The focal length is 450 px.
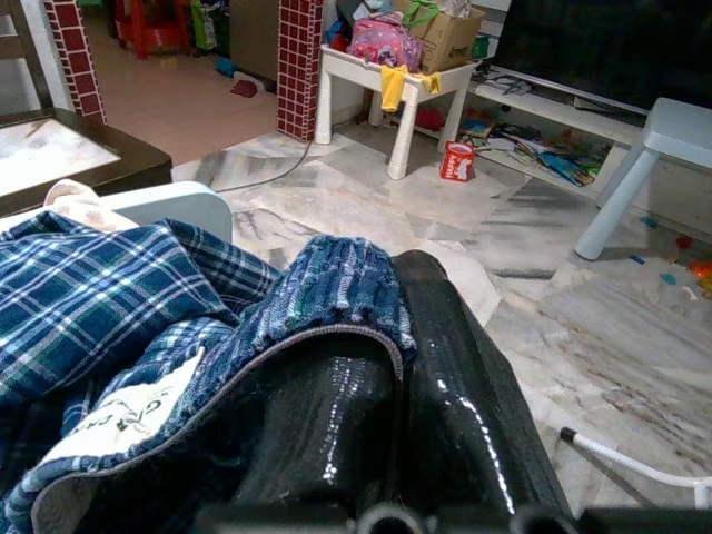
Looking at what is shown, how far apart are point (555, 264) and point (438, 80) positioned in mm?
777

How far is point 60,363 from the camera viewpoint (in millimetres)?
144

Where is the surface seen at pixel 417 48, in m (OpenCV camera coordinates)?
(0.217, -0.762, 1.598)

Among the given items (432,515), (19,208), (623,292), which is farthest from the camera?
(623,292)

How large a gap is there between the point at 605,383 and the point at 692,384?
242 mm

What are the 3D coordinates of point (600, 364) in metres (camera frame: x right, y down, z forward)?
(0.628, 0.262, 1.160)

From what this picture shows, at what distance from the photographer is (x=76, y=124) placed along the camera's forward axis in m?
0.976

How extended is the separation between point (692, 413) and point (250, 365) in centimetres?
134.8

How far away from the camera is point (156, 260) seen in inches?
6.67

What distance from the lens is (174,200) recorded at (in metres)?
0.414

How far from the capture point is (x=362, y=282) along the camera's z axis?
6.9 centimetres

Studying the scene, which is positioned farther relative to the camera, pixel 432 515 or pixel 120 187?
pixel 120 187

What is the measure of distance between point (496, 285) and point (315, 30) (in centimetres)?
114.8

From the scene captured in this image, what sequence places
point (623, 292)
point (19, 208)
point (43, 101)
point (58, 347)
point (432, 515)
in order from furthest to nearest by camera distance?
1. point (623, 292)
2. point (43, 101)
3. point (19, 208)
4. point (58, 347)
5. point (432, 515)

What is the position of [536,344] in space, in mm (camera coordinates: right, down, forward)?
(473, 215, 1184)

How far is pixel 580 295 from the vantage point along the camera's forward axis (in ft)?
4.474

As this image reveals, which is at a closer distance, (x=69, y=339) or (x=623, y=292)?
(x=69, y=339)

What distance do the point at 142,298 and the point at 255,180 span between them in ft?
5.048

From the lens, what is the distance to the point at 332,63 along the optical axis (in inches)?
68.22

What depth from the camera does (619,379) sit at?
112.6cm

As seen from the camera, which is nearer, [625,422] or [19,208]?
[19,208]

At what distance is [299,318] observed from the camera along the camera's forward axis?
6.3cm

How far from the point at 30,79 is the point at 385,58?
1081 mm
